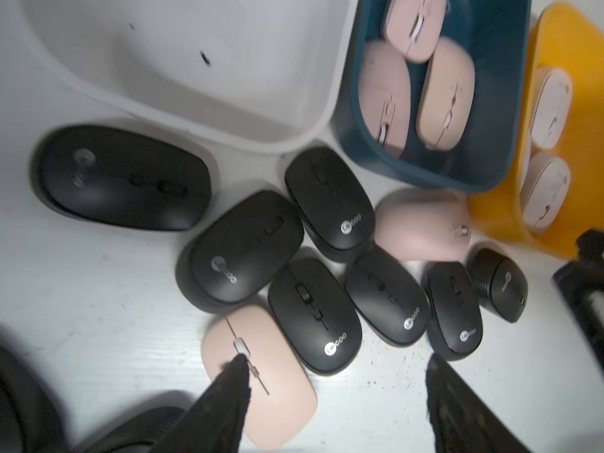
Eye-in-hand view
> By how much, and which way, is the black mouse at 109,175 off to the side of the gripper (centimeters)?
13.6 centimeters left
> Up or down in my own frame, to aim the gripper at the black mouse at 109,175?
up
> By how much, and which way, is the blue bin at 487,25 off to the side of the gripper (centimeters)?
16.4 centimeters right
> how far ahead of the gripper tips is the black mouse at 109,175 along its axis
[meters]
0.086 meters
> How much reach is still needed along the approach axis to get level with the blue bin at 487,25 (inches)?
10.7 inches
